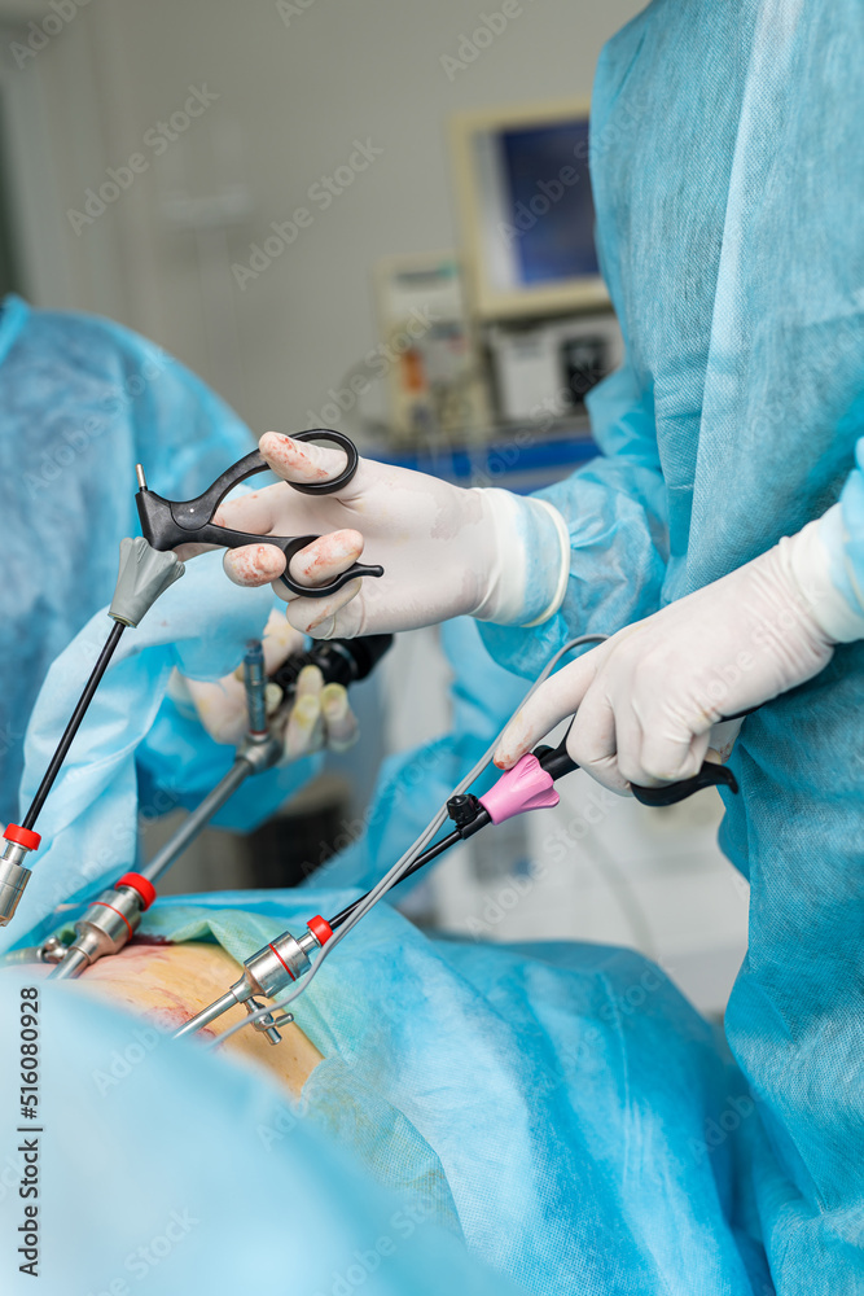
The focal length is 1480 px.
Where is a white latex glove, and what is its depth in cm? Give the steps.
Position in the image: (689, 671)
Edges: (503, 767), (829, 586)
Span in the image = √((829 − 503)² + (767 − 586)²) = 373 px
Actual span ≈ 19.0 cm
Depth = focal length × actual span ÷ span in the image = 1480 × 19.0 ÷ 373 = 75.4 cm
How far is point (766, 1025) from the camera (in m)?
0.840
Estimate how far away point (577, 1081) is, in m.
0.894
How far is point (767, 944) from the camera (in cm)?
81.8
